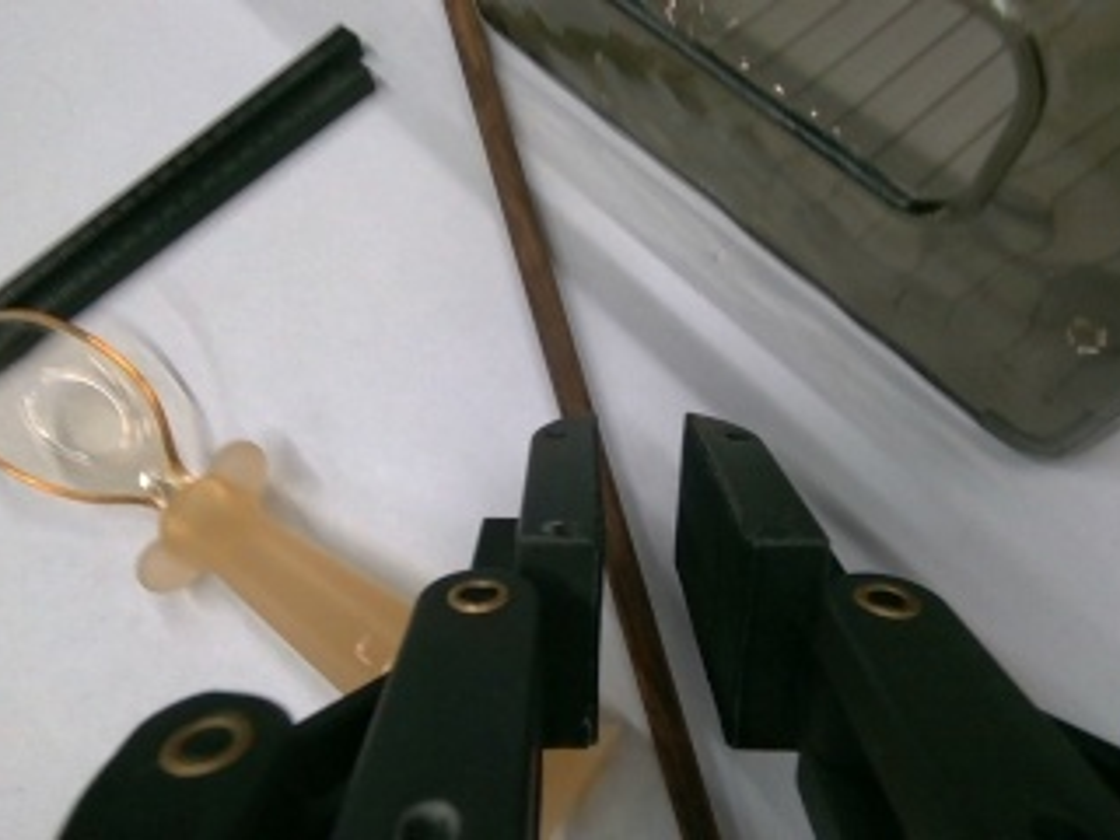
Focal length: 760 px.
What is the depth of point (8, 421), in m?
0.141
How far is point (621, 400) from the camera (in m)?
0.133
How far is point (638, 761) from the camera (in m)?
0.111
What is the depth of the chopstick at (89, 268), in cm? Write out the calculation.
Real size ~ 1.4 cm
Edge pixels: (66, 238), (106, 291)
Apparent size = sqrt((106 - 66)**2 + (291 - 238)**2) = 66 px
Depth = focal length * real size / apparent size = 760 * 1.4 / 66 = 16.1 cm
